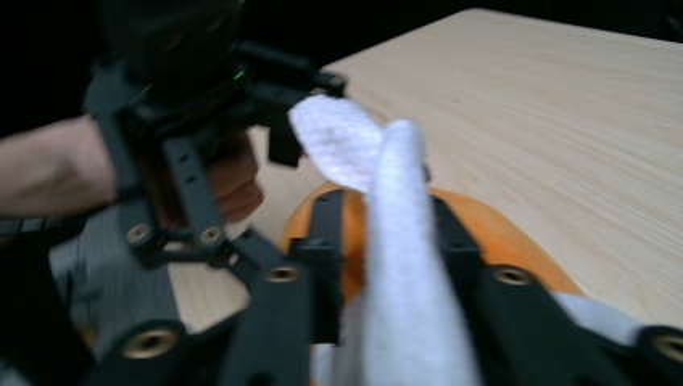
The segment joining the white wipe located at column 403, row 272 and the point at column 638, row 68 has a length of 47 cm.
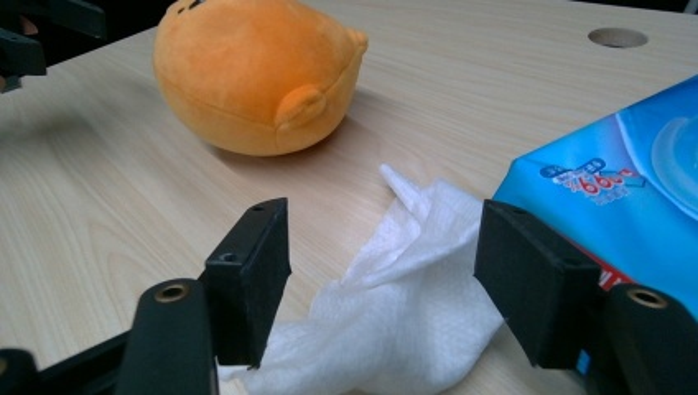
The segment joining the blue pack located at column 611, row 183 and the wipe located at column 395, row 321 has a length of 10 cm.
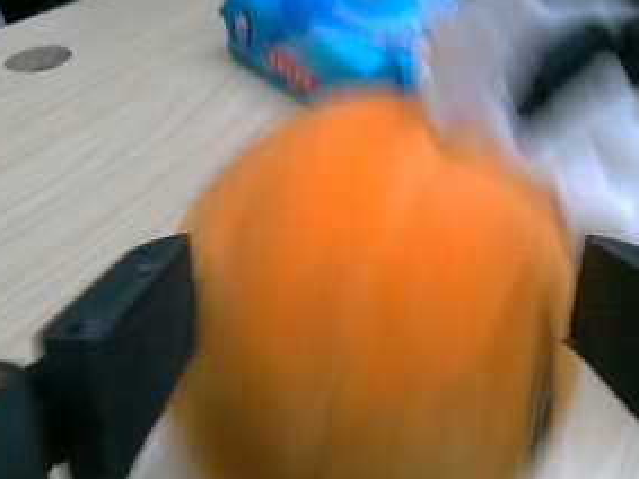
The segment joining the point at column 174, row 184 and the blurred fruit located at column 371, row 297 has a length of 21 cm.
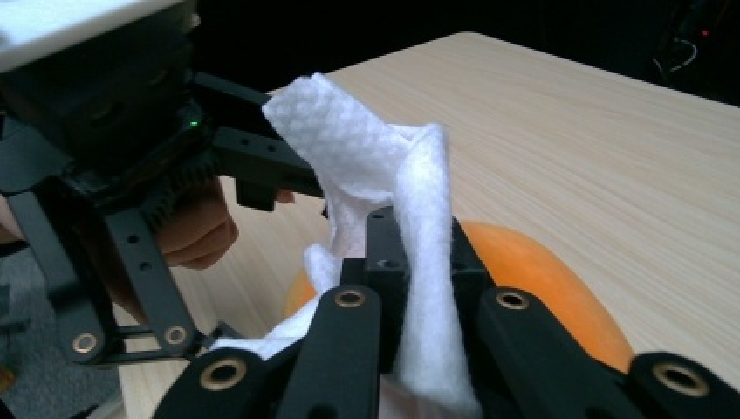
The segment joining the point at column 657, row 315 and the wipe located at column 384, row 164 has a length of 22 cm.
